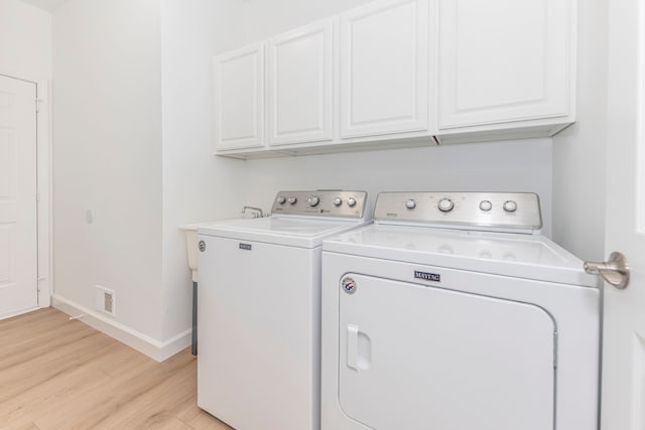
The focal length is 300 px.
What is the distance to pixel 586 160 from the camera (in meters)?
1.02

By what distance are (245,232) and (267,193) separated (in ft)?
3.59

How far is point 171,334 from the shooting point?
1.96 meters

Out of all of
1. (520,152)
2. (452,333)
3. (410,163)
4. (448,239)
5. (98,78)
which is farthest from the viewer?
(98,78)

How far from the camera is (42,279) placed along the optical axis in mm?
2682

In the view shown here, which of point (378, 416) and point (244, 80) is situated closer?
point (378, 416)

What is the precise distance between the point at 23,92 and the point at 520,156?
377cm

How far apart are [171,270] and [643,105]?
218 centimetres

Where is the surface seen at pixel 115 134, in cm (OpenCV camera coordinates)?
(-149, -58, 213)

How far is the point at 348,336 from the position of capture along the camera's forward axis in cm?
107

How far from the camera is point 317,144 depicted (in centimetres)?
174

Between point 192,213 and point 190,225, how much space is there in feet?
0.31

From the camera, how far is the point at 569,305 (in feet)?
2.46

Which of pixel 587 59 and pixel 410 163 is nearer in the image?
pixel 587 59

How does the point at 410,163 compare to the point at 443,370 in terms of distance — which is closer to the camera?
the point at 443,370

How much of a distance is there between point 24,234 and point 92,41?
1.73 m

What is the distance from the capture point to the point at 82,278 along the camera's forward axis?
95.6 inches

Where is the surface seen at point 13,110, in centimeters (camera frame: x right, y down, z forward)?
(-259, -88, 248)

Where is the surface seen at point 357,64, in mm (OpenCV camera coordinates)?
(184, -794, 1563)

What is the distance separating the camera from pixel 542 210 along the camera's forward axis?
1497 millimetres

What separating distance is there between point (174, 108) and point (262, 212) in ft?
3.09

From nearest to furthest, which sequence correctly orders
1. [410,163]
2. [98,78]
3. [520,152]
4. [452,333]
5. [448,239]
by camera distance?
[452,333] < [448,239] < [520,152] < [410,163] < [98,78]

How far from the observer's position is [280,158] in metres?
2.30
